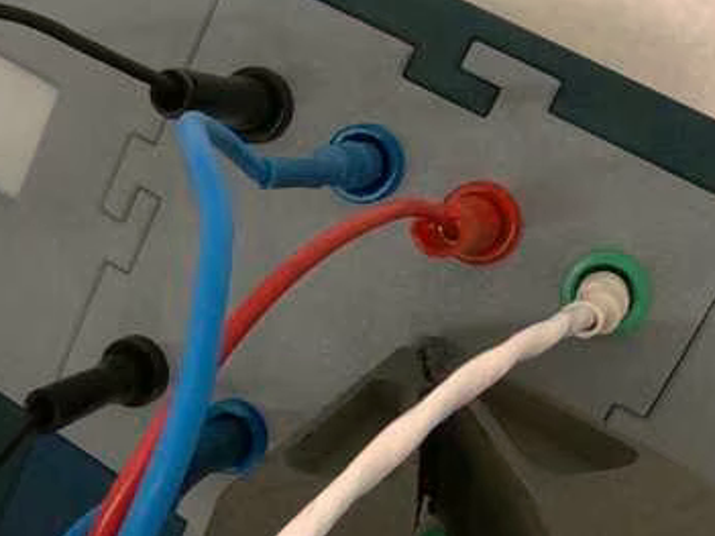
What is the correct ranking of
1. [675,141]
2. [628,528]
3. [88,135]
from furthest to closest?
1. [88,135]
2. [675,141]
3. [628,528]

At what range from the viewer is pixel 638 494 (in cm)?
8.4

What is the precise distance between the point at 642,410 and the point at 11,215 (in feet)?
0.41

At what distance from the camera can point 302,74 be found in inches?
5.90

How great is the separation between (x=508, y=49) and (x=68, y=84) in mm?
85

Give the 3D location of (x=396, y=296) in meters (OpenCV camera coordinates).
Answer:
(0.007, 0.005, 0.150)

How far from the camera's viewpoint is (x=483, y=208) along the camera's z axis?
5.49 inches

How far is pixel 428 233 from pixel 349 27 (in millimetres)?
38

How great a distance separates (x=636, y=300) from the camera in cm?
13.7

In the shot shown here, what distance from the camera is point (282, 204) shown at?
0.15 m

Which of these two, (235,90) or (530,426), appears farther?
(235,90)

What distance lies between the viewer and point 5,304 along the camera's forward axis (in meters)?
0.18

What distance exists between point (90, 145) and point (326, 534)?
0.11m

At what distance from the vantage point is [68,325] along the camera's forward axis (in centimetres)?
17.2

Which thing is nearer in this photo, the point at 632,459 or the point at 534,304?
the point at 632,459

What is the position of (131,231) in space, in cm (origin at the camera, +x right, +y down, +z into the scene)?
(-4.3, -0.7, 16.5)

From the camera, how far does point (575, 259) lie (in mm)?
140

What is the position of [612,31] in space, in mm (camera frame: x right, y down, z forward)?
(44, -41, 147)

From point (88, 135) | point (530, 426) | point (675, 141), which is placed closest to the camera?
point (530, 426)

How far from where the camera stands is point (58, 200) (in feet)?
0.56

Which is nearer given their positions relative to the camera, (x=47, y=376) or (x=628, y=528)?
(x=628, y=528)

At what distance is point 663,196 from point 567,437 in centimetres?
5.2

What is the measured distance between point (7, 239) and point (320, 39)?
3.02 inches
